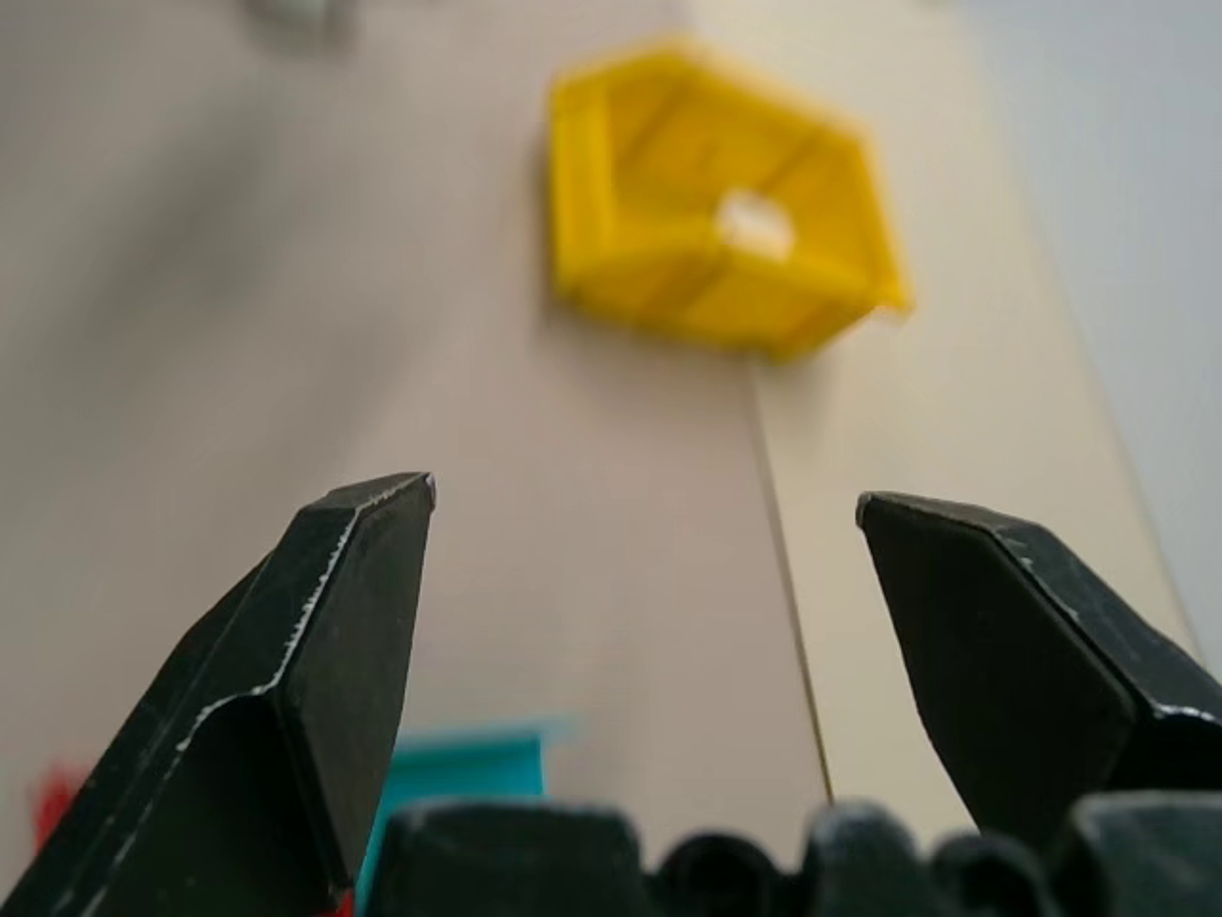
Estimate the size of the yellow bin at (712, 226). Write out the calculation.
Physical span ≈ 14.5 cm
Edges: (663, 49), (747, 349)
Apparent span = √((747 - 663)² + (349 - 49)²) = 312 px
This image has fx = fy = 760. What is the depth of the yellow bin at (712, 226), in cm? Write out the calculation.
Depth = focal length × physical span / apparent span = 760 × 14.5 / 312 = 35.3 cm
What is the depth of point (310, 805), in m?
0.061
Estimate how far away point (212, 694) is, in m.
0.056
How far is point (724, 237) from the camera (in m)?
0.301
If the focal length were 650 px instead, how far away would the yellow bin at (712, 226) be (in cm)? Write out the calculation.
Depth = focal length × physical span / apparent span = 650 × 14.5 / 312 = 30.2 cm
